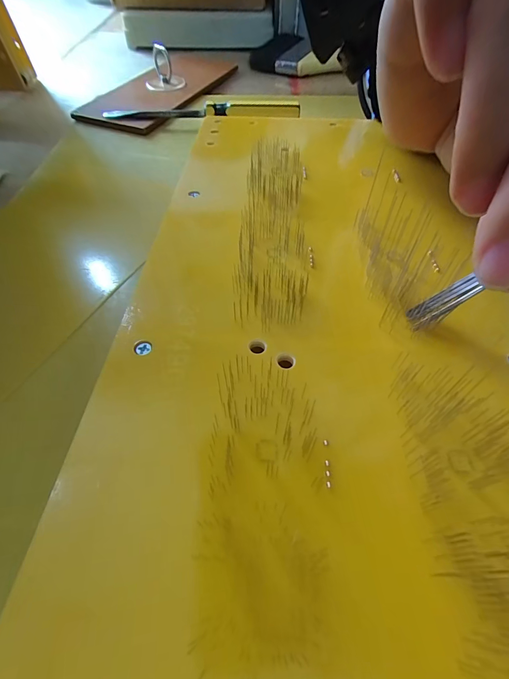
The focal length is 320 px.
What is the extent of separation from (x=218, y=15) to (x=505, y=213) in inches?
19.67

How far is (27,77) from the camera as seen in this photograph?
1.157 feet

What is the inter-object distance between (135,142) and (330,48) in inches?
7.29

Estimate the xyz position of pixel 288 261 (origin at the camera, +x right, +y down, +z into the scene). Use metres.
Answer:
(0.013, -0.031, 0.127)

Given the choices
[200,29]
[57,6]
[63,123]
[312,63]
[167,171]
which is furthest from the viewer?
[57,6]

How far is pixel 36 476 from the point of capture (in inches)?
4.92

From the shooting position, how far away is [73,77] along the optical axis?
467mm

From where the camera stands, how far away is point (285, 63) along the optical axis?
1.201ft

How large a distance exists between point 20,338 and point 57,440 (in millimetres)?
114

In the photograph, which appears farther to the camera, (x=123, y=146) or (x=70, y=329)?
(x=123, y=146)

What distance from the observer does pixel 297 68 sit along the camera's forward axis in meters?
0.361

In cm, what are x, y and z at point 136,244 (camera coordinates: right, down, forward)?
(-8.7, -7.1, 23.9)

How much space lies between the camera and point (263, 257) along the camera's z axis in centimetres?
12.8

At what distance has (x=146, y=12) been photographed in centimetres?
39.9

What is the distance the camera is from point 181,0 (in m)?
0.406

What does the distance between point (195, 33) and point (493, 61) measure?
19.20 inches

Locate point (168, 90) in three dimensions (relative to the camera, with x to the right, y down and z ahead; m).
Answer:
(-0.088, -0.255, 0.329)

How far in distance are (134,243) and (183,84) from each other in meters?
0.217

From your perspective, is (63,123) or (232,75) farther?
(232,75)

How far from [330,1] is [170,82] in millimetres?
247

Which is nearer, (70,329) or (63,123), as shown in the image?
(70,329)

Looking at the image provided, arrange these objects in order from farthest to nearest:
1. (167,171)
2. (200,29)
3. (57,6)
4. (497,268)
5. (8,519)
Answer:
(57,6), (200,29), (167,171), (8,519), (497,268)

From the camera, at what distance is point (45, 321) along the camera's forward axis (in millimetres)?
220
